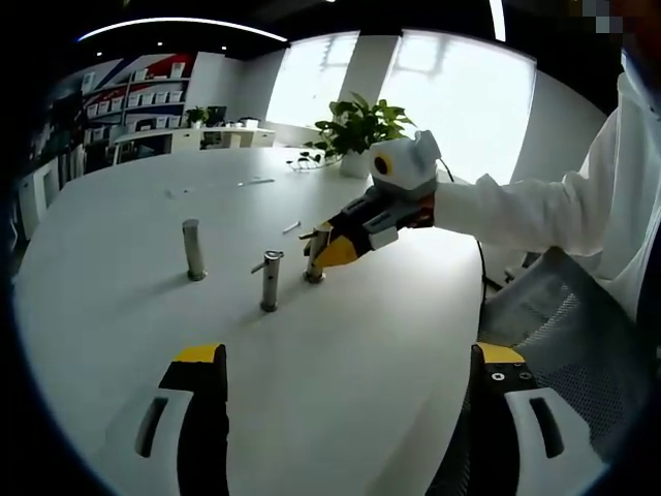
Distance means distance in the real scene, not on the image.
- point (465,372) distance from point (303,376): 0.172 meters.
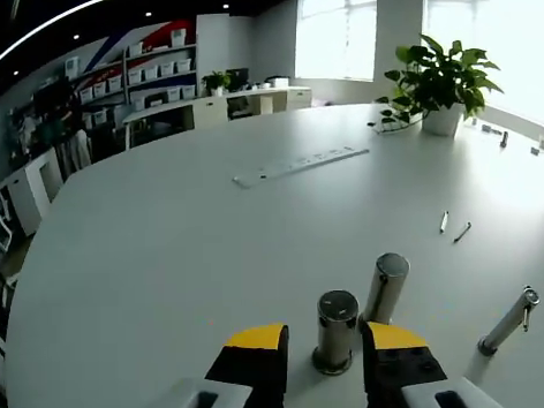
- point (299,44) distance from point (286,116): 3.680 meters.
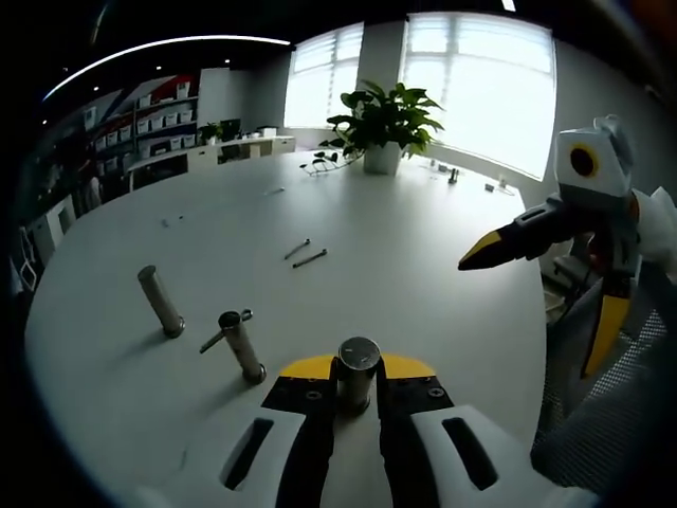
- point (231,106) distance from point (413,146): 5.272 meters.
